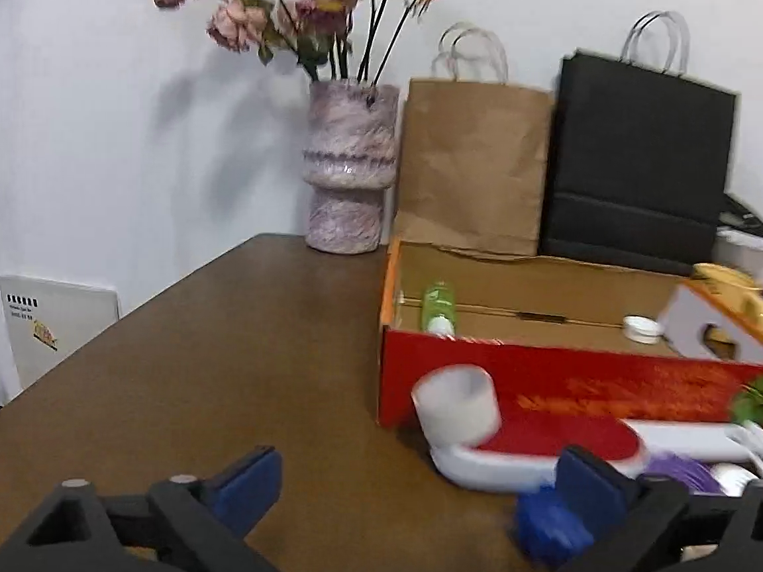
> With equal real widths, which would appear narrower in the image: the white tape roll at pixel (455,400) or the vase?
the vase
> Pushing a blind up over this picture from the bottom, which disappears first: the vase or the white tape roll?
the white tape roll
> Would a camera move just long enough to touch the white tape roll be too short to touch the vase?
yes
